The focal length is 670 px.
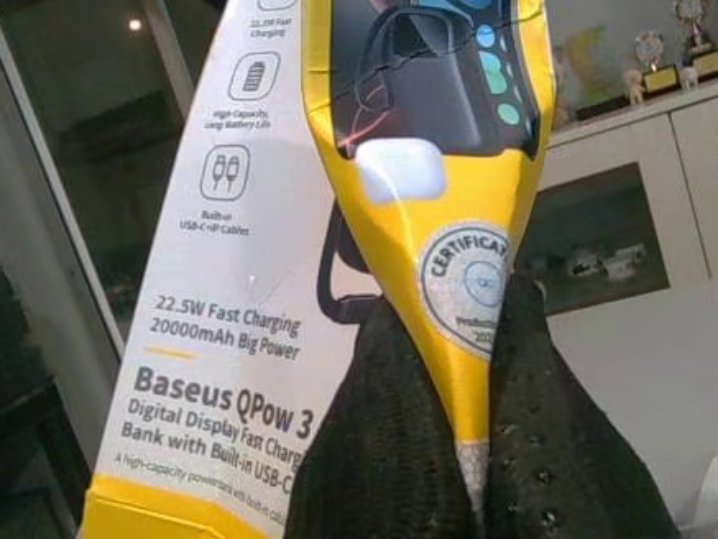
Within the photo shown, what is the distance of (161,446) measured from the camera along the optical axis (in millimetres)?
136

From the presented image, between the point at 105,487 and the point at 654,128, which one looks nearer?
the point at 105,487

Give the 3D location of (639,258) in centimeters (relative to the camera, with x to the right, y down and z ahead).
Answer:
(47.9, -1.8, 111.2)

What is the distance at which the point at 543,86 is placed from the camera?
3.51 inches

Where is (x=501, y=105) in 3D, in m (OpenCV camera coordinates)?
(0.019, -0.021, 0.085)

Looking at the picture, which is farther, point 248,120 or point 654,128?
point 654,128

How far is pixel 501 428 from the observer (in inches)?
2.50

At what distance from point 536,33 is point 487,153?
2.5 centimetres

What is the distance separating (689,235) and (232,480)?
1.095 m

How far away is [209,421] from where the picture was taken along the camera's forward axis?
13.2 cm

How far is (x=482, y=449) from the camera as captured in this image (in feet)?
0.217

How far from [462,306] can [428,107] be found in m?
0.029

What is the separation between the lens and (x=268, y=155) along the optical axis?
13.9 cm

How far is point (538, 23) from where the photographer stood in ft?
0.312

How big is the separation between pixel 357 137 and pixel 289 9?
2.73 inches

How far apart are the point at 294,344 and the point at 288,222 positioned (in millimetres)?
25

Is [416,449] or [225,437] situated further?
[225,437]

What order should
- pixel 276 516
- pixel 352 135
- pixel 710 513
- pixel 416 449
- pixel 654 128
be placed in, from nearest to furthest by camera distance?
1. pixel 416 449
2. pixel 352 135
3. pixel 276 516
4. pixel 710 513
5. pixel 654 128

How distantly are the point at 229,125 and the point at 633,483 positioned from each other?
4.44 inches

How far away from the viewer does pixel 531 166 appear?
0.083 meters

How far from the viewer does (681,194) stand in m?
1.049

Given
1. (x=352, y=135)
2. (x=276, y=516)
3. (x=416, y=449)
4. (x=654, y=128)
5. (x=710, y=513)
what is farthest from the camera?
(x=654, y=128)

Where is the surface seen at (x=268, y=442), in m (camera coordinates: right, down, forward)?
(-0.016, 0.032, 0.124)
